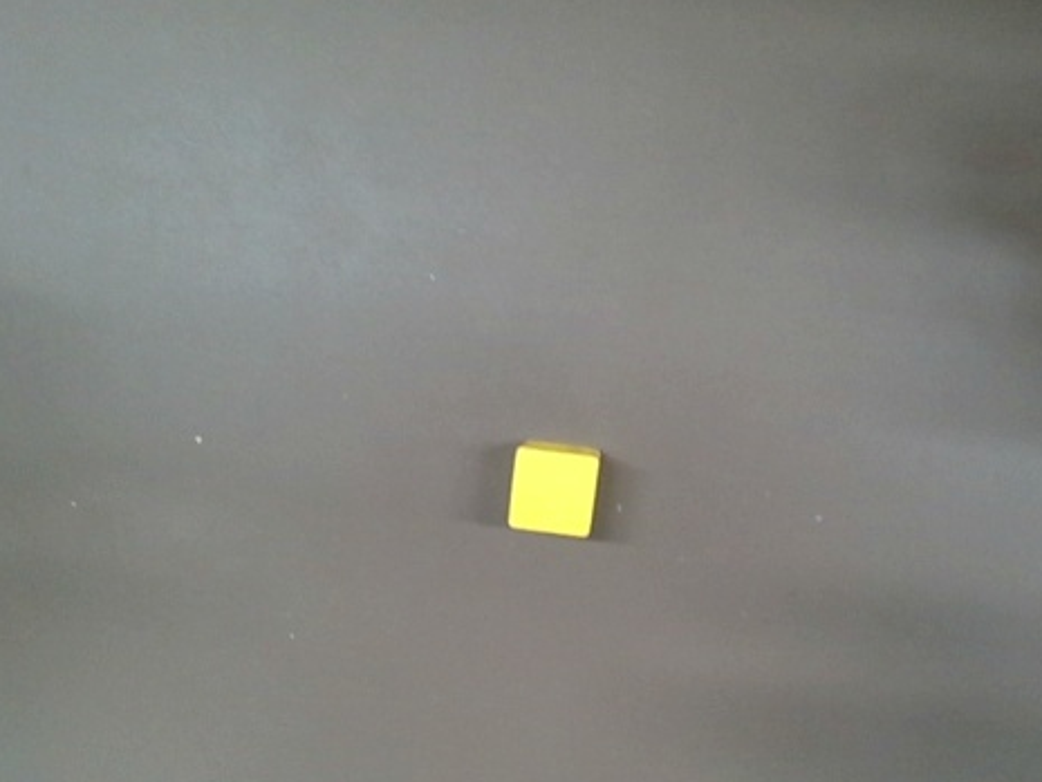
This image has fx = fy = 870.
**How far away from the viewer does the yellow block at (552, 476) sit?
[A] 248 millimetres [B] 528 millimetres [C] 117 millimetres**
[B]

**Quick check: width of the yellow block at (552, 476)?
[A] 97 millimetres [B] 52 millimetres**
[B]

